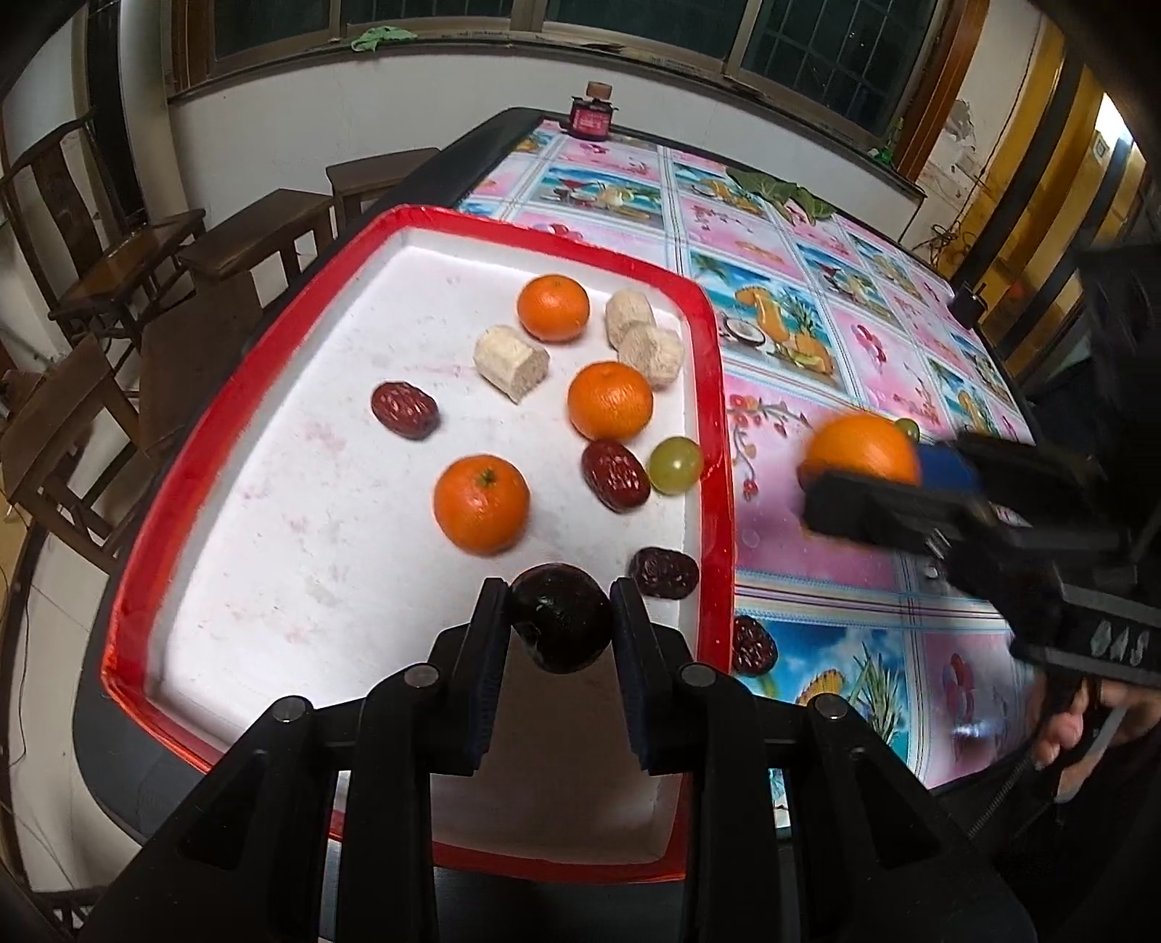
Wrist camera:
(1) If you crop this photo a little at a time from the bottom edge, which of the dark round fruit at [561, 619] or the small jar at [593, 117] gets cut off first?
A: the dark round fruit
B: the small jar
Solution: A
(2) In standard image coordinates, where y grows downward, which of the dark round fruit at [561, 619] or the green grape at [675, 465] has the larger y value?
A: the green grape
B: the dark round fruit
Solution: B
